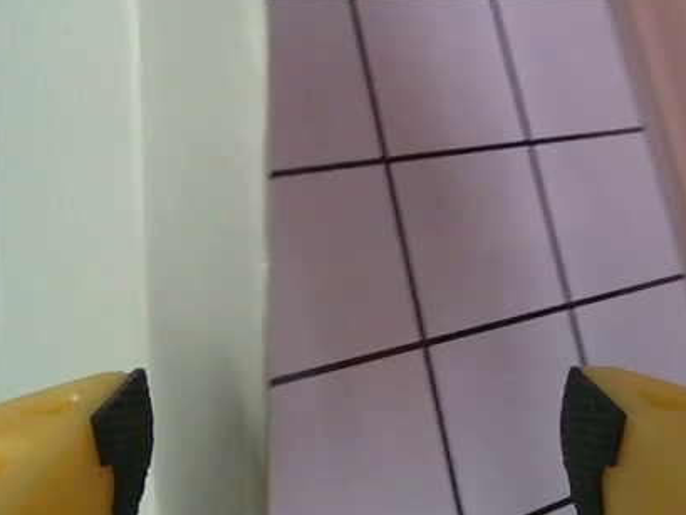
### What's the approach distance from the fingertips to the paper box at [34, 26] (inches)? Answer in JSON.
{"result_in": 2.8}

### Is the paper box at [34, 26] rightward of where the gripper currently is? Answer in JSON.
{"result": false}

